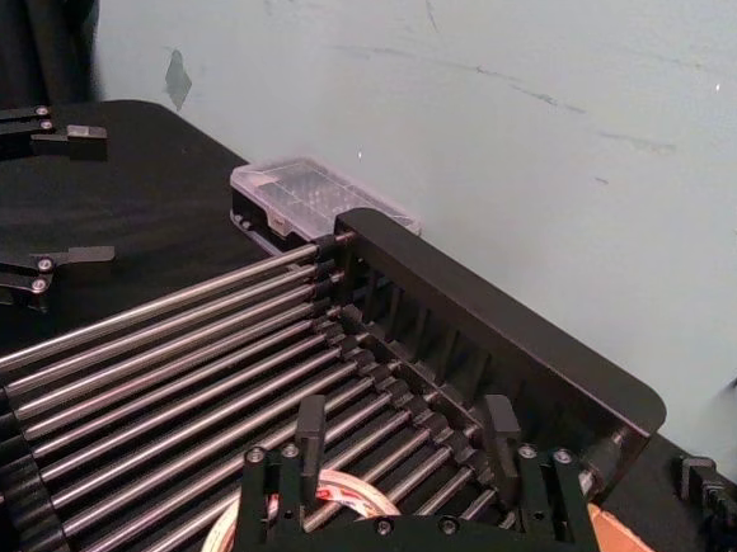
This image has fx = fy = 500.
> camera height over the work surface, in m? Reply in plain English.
The camera is at 0.249 m.
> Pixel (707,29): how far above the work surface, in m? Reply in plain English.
Its height is 0.230 m.
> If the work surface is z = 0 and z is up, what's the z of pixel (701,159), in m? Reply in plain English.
It's 0.172 m up.
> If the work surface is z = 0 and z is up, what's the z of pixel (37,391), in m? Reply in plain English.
It's 0.052 m up.
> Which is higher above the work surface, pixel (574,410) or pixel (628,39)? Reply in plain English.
It's pixel (628,39).
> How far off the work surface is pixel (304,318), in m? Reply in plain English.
Its height is 0.016 m.
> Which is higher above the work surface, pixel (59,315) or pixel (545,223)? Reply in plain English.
It's pixel (545,223).
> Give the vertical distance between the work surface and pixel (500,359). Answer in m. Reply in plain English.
It's 0.072 m up.
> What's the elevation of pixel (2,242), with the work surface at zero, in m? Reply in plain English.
It's 0.000 m up.
